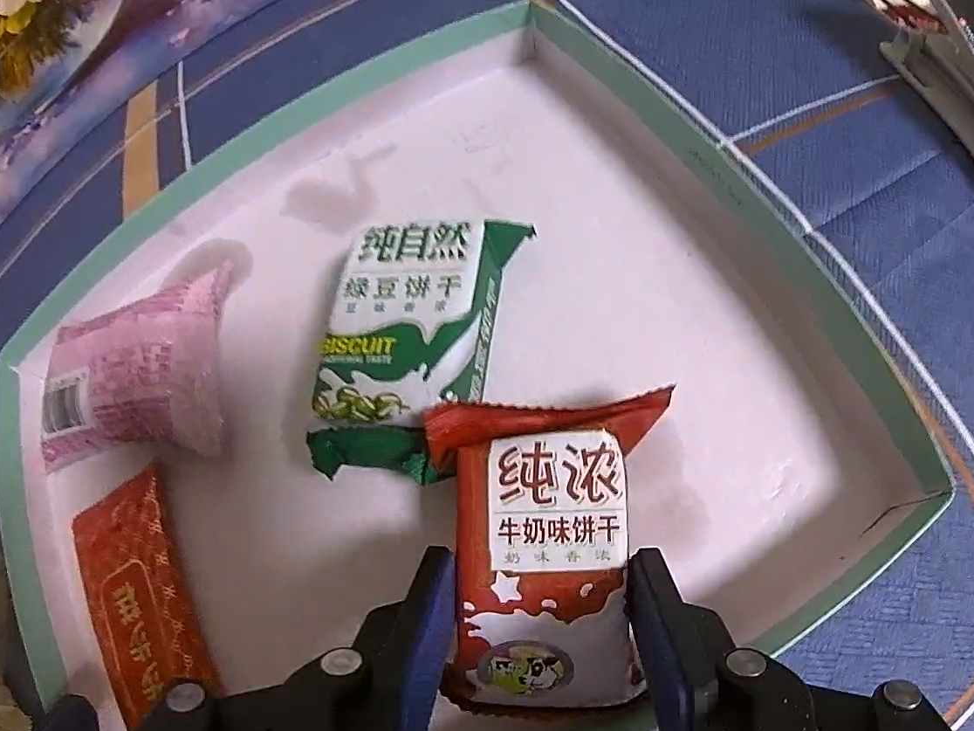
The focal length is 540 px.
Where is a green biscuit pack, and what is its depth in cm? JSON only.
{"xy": [408, 338], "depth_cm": 13.2}
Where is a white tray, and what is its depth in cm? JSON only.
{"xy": [791, 468], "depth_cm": 14.0}
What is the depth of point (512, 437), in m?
0.12
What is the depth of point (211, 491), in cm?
15.4
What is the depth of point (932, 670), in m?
0.12
